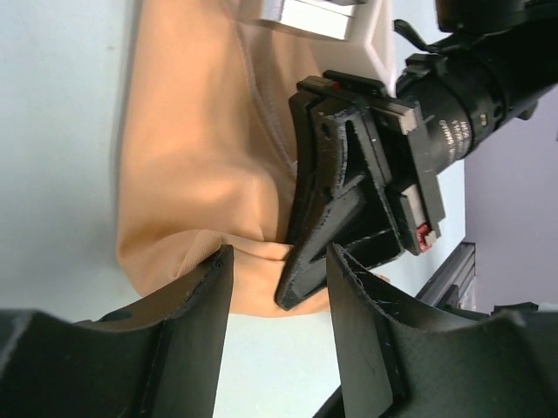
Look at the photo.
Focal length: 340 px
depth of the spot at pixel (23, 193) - 4 inches
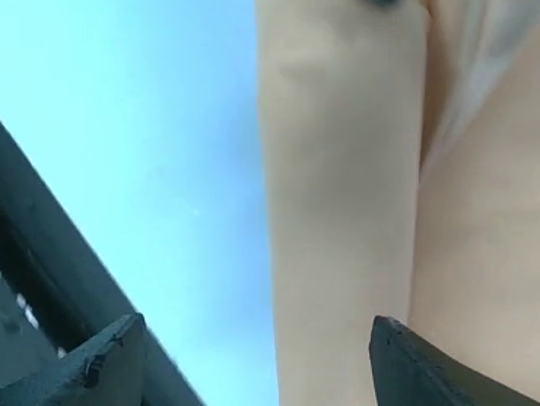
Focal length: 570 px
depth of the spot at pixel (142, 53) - 9 inches
